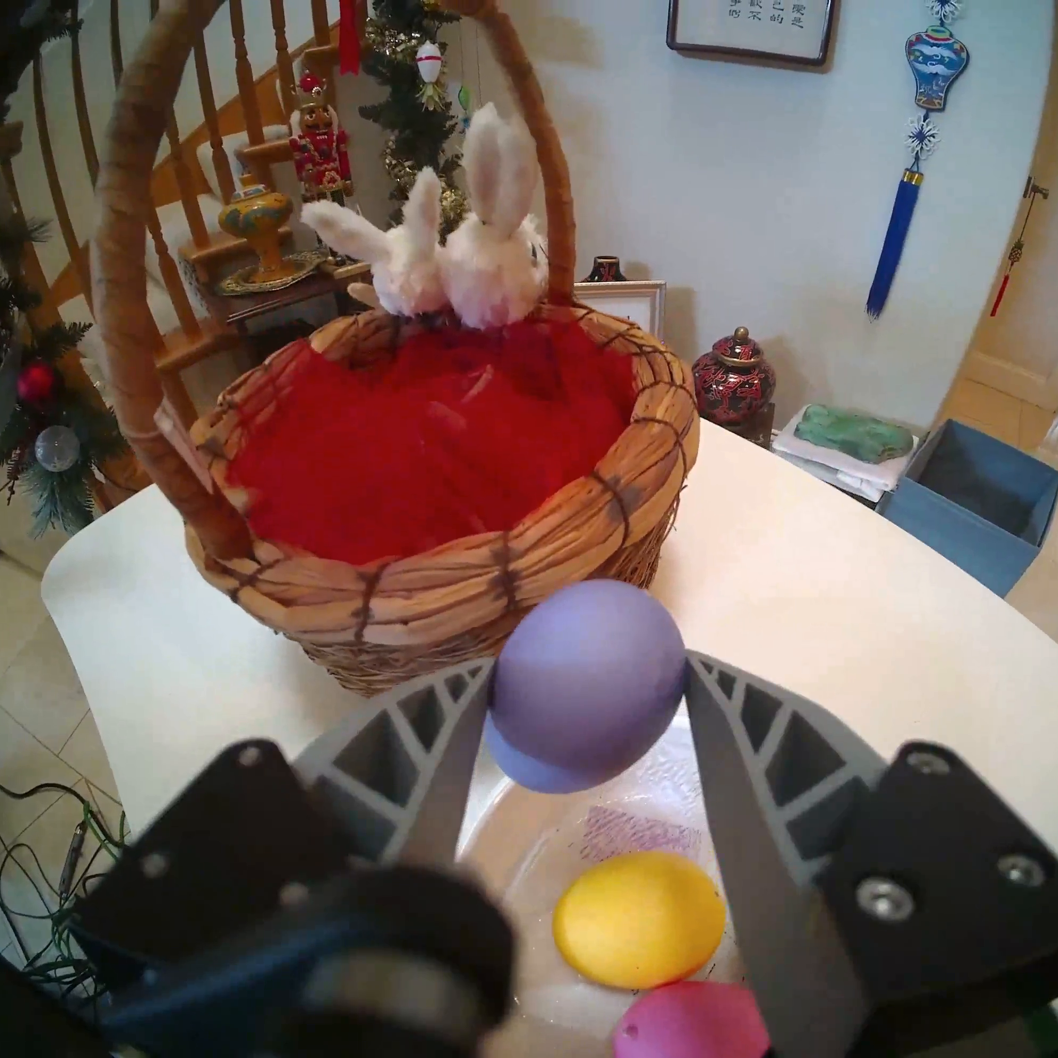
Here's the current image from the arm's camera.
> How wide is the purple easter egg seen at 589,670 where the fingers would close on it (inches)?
about 1.6 inches
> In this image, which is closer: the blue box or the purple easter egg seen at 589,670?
the purple easter egg
